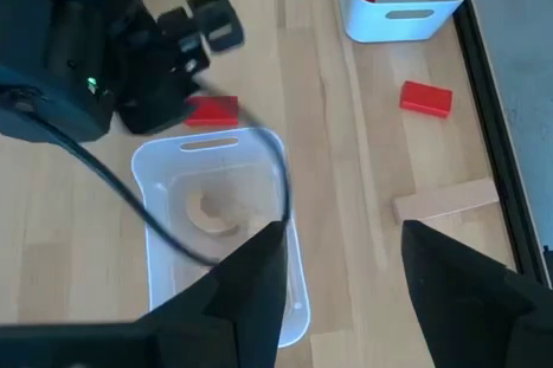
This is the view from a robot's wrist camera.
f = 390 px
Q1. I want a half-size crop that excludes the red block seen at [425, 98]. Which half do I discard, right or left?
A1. Right

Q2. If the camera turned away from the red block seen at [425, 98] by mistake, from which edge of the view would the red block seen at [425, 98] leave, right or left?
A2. Right

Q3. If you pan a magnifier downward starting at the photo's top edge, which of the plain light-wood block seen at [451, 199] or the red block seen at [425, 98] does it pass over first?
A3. The red block

